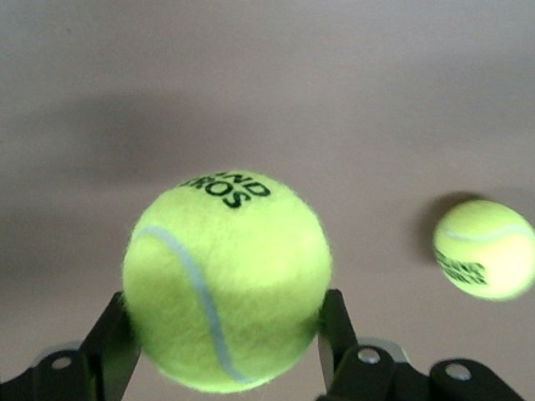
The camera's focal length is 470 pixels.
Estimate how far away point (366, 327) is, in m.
0.402
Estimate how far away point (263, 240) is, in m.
0.134
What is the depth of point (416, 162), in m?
0.341
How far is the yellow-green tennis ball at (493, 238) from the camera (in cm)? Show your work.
Actual size: about 6.4 cm
Opposite edges: (466, 292), (508, 209)
Size in pixels = sqrt((508 - 466)^2 + (292 - 209)^2) = 93 px
Depth = focal length * actual size / size in pixels = 470 * 6.4 / 93 = 32.3 cm
